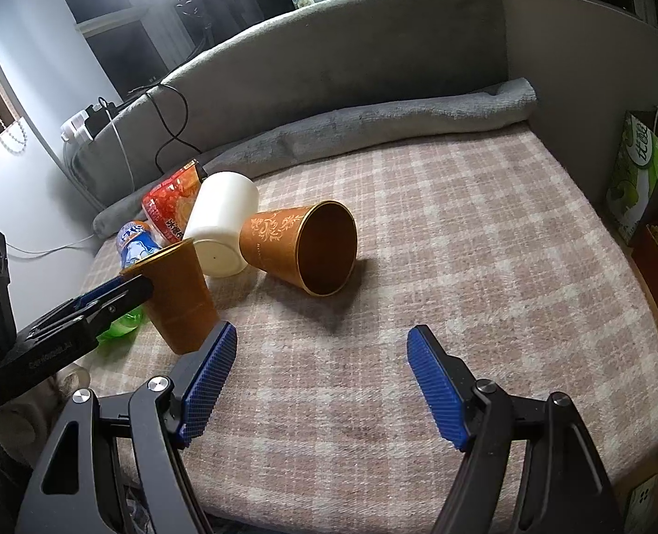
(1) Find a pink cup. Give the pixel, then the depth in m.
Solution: I don't see the pink cup anywhere in the frame.
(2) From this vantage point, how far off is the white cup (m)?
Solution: 0.243 m
